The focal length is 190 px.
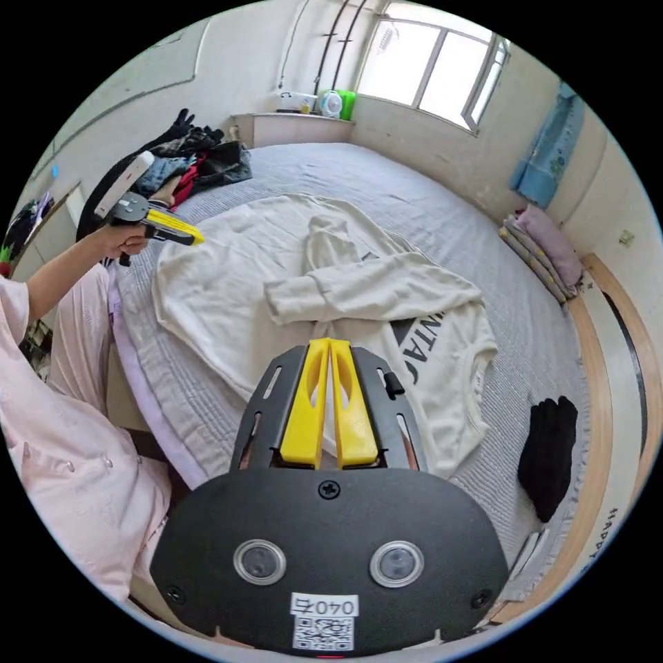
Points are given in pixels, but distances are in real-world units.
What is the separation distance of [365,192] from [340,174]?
0.664 ft

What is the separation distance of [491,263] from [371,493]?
874mm

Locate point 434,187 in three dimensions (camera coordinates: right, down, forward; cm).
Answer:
(68.4, -101.6, 95.7)

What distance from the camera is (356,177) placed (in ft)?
2.238

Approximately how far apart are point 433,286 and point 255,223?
1.408 feet

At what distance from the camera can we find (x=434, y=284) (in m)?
0.392

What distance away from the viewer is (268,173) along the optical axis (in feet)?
1.847

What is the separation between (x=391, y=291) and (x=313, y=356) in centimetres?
26.5

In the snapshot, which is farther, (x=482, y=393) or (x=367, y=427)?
(x=482, y=393)

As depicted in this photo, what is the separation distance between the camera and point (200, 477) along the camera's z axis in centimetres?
16.7

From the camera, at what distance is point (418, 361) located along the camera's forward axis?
0.950ft

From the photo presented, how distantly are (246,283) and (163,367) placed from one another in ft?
0.592

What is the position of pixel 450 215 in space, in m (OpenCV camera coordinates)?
(0.567, -0.596, 0.719)

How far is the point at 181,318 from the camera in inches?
9.72

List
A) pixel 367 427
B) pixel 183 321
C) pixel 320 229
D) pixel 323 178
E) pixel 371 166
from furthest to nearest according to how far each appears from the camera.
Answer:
pixel 371 166 > pixel 323 178 > pixel 320 229 > pixel 183 321 > pixel 367 427

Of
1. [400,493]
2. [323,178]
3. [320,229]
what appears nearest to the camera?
[400,493]

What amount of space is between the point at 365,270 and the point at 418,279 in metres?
0.147

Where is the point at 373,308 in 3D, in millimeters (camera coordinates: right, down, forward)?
(60, -46, 285)

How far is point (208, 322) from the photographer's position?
252 mm

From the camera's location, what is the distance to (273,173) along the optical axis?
56.7cm

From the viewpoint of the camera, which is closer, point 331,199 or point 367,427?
point 367,427

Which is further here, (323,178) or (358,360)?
(323,178)

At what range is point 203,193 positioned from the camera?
0.431 meters
